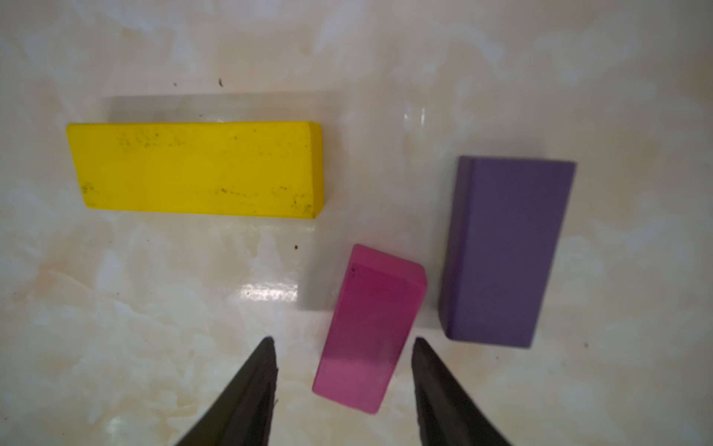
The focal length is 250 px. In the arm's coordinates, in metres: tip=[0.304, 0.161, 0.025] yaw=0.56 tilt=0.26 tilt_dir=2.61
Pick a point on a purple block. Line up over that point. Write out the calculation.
Purple block: pixel (501, 247)
Spot straight below the gripper: (351, 356)
Gap right in the picture ≈ 0.050 m
Gap up in the picture ≈ 0.043 m
Picture right, in the arm's axes = (cos(yaw), sin(yaw)) = (cos(0.56), sin(0.56)) = (0.847, 0.531)
Picture up, in the arm's axes = (-sin(yaw), cos(yaw)) = (-0.531, 0.847)
Move = gap right × picture right + gap up × picture up = 0.050 × (0.847, 0.531) + 0.043 × (-0.531, 0.847) = (0.020, 0.063) m
New position = tip + move = (0.304, 0.161) + (0.020, 0.063) = (0.324, 0.224) m
Distance to move = √(0.020² + 0.063²) = 0.066 m
Already lined up (within 0.02 m)? 0.066 ≥ 0.02, so no
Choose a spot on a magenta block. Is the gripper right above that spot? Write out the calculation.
Magenta block: pixel (370, 325)
Spot straight below the gripper: (351, 356)
Gap right in the picture ≈ 0.008 m
Gap up in the picture ≈ 0.014 m
Picture right, in the arm's axes = (cos(yaw), sin(yaw)) = (cos(0.56), sin(0.56)) = (0.847, 0.531)
Picture up, in the arm's axes = (-sin(yaw), cos(yaw)) = (-0.531, 0.847)
Move = gap right × picture right + gap up × picture up = 0.008 × (0.847, 0.531) + 0.014 × (-0.531, 0.847) = (-0.001, 0.016) m
New position = tip + move = (0.304, 0.161) + (-0.001, 0.016) = (0.303, 0.177) m
Distance to move = √((-0.001)² + 0.016²) = 0.016 m
Lined up (within 0.02 m)? 0.016 < 0.02, so yes
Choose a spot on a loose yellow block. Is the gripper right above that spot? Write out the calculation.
Loose yellow block: pixel (197, 170)
Spot straight below the gripper: (351, 356)
Gap right in the picture ≈ -0.056 m
Gap up in the picture ≈ 0.066 m
Picture right, in the arm's axes = (cos(yaw), sin(yaw)) = (cos(0.56), sin(0.56)) = (0.847, 0.531)
Picture up, in the arm's axes = (-sin(yaw), cos(yaw)) = (-0.531, 0.847)
Move = gap right × picture right + gap up × picture up = -0.056 × (0.847, 0.531) + 0.066 × (-0.531, 0.847) = (-0.082, 0.026) m
New position = tip + move = (0.304, 0.161) + (-0.082, 0.026) = (0.222, 0.187) m
Distance to move = √((-0.082)² + 0.026²) = 0.086 m
Lined up (within 0.02 m)? 0.086 ≥ 0.02, so no
